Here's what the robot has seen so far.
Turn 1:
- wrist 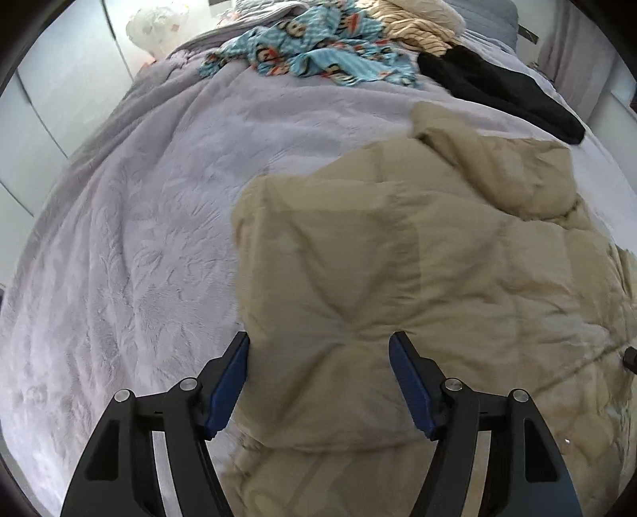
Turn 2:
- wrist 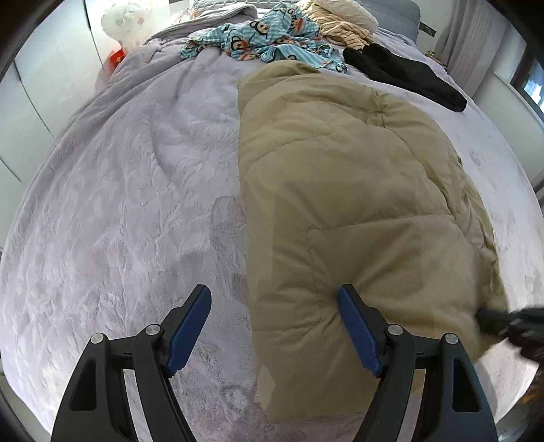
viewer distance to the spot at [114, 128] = 26.9 cm
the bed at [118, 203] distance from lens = 21.6 cm
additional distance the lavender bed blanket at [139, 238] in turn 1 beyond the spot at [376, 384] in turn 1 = 7.8 cm
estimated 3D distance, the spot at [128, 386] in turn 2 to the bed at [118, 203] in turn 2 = 21.6 cm
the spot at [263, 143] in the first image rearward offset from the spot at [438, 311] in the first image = 11.6 cm
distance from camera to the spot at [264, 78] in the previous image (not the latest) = 34.1 cm
